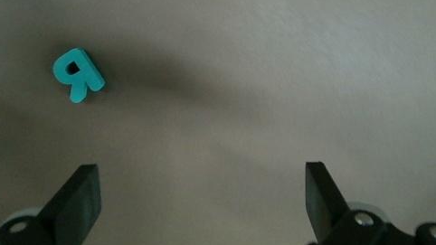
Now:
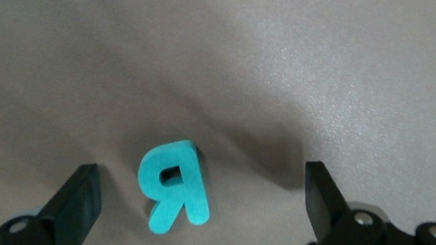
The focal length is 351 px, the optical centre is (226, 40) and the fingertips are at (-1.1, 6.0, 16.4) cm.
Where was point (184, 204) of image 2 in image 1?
[86, 82]
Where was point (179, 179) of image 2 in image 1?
[77, 68]
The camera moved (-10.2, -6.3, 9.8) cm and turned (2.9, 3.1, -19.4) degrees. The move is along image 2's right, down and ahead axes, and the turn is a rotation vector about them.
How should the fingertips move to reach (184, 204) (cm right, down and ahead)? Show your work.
Same point in image 1: (86, 82)
Lens distortion: small
Without the rotation = (86, 82) rotated by (-2.9, -3.1, 19.4) degrees = (54, 47)
Parallax in y = 47 - 204 = -157 px
Pixels from centre = 47 - 40 = 7 px
Depth = (focal length · move down - pixels from centre · move ahead) / parallax = (351 · (-6.3) - 7 · 9.8) / (-157) = (-2211.3 - 68.6) / (-157) = -2279.9 / (-157) = 14.5 cm
Right of the camera = (x - centre x) · depth / focal length = (184 - 226) · 14.5 / 351 = -1.7 cm
Down from the camera = (y - centre y) · depth / focal length = (204 - 40) · 14.5 / 351 = 6.8 cm
Offset = (right, down, depth) - fingertips = (-1.7, 6.8, 14.5) - (-1.1, 6.0, 16.4) = (-0.6, 0.8, -1.9) cm
Would the fingertips close on that exact spot? yes
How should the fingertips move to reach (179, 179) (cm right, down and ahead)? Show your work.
Same point in image 1: (77, 68)
Lens distortion: small
Without the rotation = (77, 68) rotated by (-2.9, -3.1, 19.4) degrees = (50, 31)
Parallax in y = 31 - 179 = -148 px
Pixels from centre = 31 - 40 = -9 px
Depth = (focal length · move down - pixels from centre · move ahead) / parallax = (351 · (-6.3) - (-9) · 9.8) / (-148) = (-2211.3 - (-88.2)) / (-148) = -2123.1 / (-148) = 14.3 cm
Right of the camera = (x - centre x) · depth / focal length = (179 - 226) · 14.3 / 351 = -1.9 cm
Down from the camera = (y - centre y) · depth / focal length = (179 - 40) · 14.3 / 351 = 5.7 cm
Offset = (right, down, depth) - fingertips = (-1.9, 5.7, 14.3) - (-1.1, 6.0, 16.4) = (-0.8, -0.3, -2.1) cm
Would the fingertips close on that exact spot? yes
